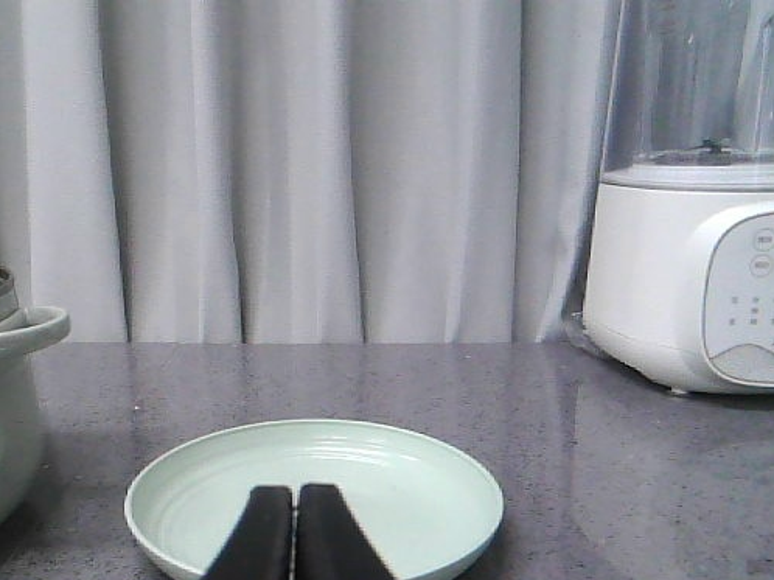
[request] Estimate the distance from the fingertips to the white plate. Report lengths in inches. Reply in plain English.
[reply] The fingertips are 12.5 inches from the white plate.
